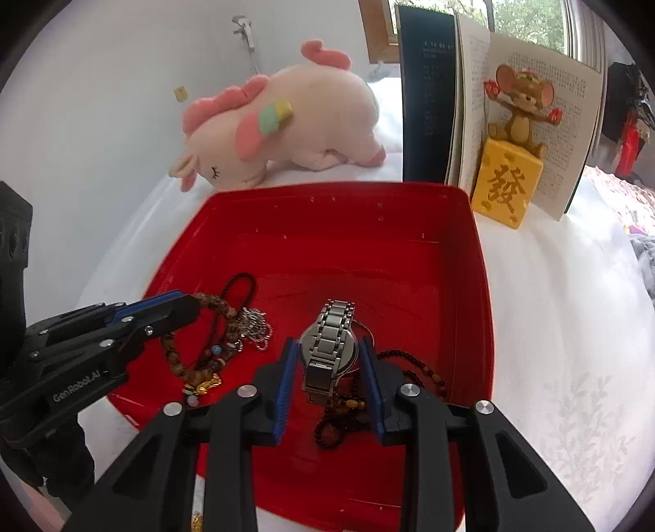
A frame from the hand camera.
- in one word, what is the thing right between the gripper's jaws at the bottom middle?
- watch
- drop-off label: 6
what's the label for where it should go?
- 6
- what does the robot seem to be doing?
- picking up or placing a watch
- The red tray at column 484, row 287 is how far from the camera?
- The depth is 4.7 inches.
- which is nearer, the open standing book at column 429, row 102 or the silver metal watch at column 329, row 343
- the silver metal watch
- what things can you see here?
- plush toy, book, mouse figurine, tray, watch, beaded jewelry
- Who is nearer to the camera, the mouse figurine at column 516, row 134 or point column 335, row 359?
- That would be point column 335, row 359.
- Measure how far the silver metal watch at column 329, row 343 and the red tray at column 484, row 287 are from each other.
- Roughly 3.5 inches.
